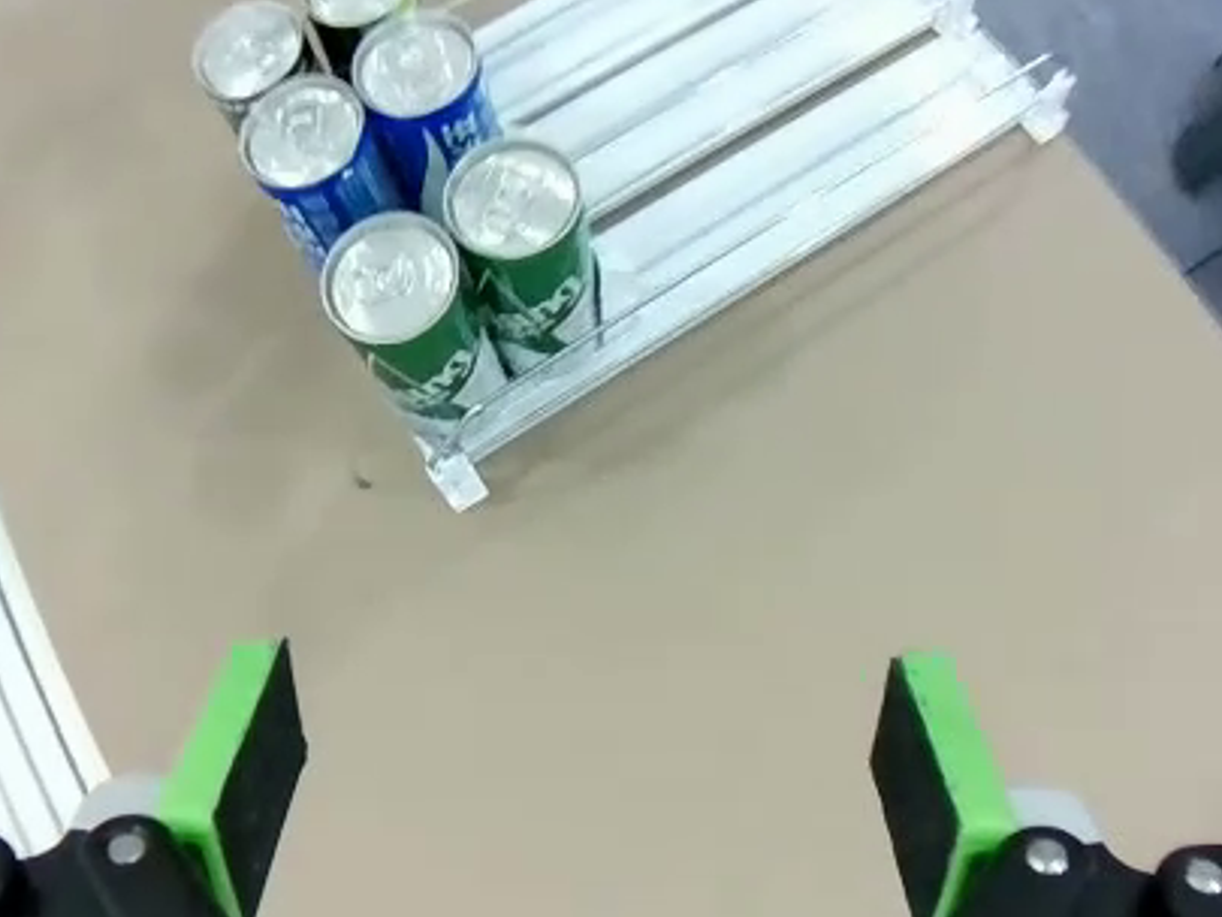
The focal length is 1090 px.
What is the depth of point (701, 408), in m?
0.512
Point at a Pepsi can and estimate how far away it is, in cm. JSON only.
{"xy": [420, 70], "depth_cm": 42.2}
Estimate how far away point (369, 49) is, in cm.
42.8
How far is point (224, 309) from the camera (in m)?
0.555
